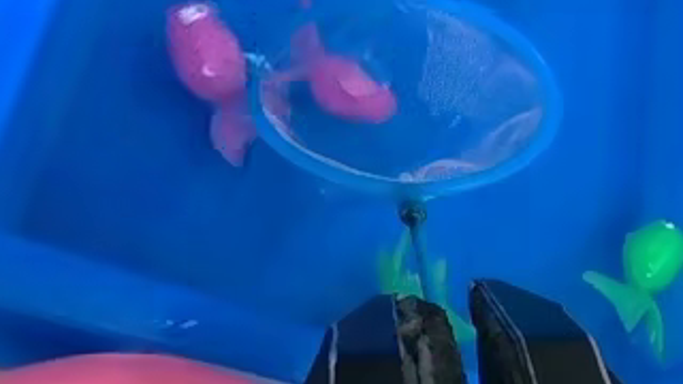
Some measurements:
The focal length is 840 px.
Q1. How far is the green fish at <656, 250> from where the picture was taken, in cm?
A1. Roughly 22.5 cm.

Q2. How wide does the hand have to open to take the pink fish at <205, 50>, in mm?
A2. Approximately 16 mm.

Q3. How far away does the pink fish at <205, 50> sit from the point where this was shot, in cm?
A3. 19.0 cm.

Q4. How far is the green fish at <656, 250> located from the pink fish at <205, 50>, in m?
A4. 0.128 m

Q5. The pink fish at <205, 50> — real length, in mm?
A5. Estimated 25 mm.

